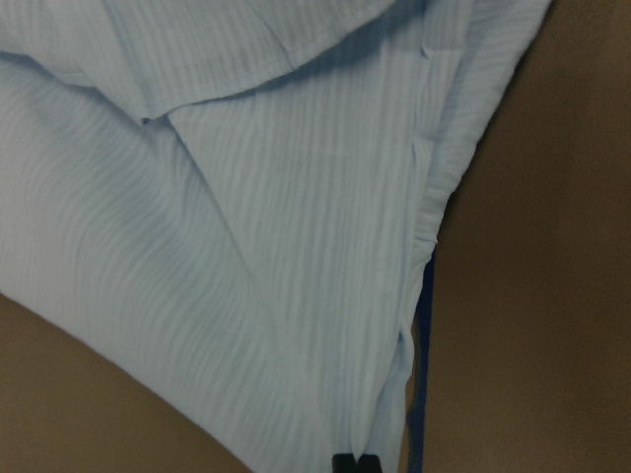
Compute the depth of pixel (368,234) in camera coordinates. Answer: 7.7 in
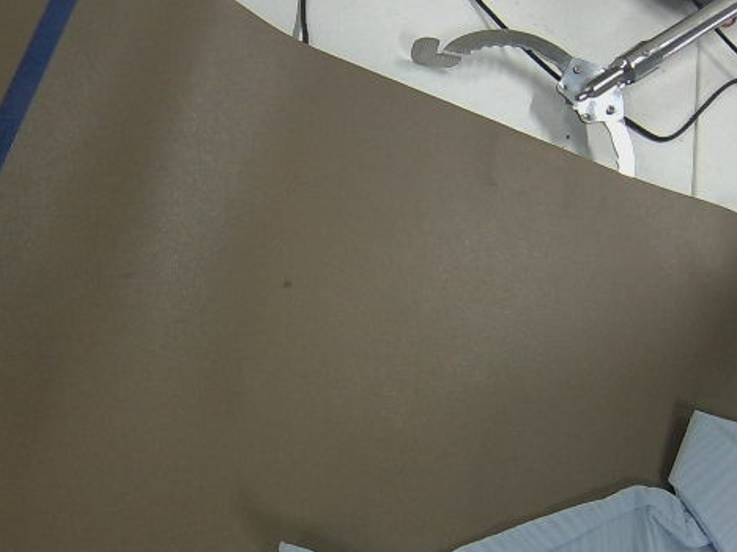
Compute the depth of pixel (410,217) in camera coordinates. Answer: 13.0 in
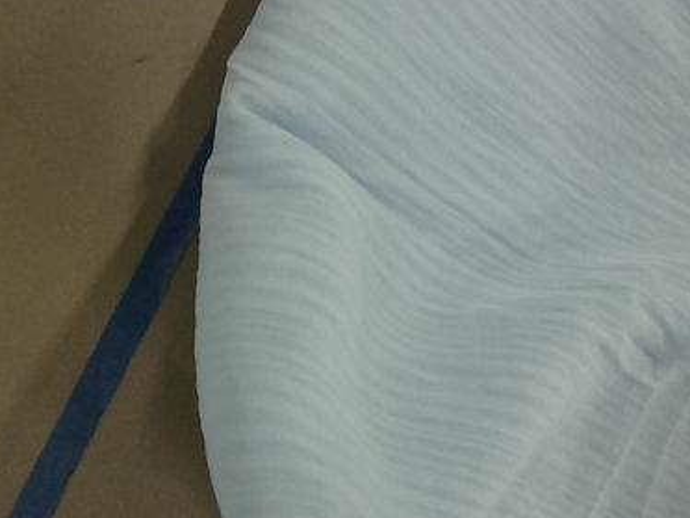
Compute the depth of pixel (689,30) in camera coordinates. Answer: 11.1 in
